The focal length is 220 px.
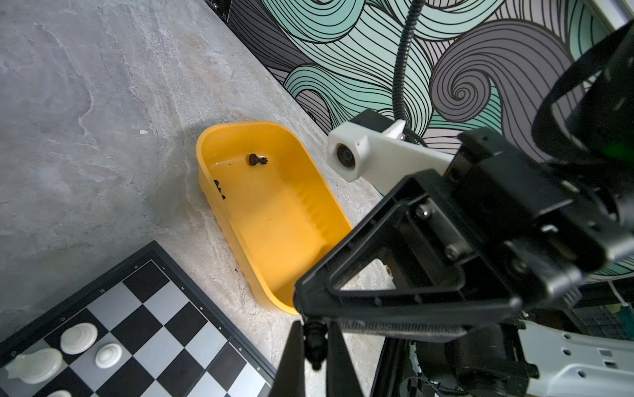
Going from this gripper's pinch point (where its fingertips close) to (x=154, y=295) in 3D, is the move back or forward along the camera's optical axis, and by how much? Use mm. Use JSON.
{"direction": "forward", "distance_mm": 120}

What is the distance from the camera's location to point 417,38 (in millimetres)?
423

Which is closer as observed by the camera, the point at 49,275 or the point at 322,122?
the point at 49,275

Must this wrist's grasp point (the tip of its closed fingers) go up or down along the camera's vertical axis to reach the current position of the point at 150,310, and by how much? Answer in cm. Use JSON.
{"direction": "down", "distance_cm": 4.2}

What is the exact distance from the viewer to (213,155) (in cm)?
32.1

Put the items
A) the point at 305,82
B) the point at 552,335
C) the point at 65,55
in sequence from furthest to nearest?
the point at 305,82
the point at 65,55
the point at 552,335

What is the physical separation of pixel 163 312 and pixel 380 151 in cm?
23.8

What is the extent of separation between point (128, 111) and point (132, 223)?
15.6 cm

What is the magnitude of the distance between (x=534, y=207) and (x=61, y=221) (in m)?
0.353

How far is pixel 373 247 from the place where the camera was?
0.117 metres

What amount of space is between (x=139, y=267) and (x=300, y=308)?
20.9cm

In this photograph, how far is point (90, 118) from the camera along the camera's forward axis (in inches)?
10.77

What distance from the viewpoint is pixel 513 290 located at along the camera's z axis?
0.077m

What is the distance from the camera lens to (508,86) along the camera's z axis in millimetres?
396

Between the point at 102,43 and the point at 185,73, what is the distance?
10.6 cm

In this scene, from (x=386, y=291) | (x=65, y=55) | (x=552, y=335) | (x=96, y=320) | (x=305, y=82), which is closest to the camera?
(x=386, y=291)

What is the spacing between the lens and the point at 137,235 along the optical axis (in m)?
0.246

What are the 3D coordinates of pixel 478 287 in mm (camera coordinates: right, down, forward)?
(63, 29, 83)

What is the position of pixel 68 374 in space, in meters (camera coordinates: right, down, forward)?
(-0.184, 0.119, 0.167)

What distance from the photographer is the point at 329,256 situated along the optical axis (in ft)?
0.331

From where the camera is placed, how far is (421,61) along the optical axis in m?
0.437

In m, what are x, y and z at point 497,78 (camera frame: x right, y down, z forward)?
(0.332, -0.210, 0.399)

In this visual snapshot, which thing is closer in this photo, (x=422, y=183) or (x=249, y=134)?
(x=422, y=183)

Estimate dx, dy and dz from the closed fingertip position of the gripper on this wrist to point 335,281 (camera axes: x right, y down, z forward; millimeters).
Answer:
(12, -17, 10)

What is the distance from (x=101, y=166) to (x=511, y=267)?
0.366 meters

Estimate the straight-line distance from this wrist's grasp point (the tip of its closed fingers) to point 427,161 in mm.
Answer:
108

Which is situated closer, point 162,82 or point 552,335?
point 552,335
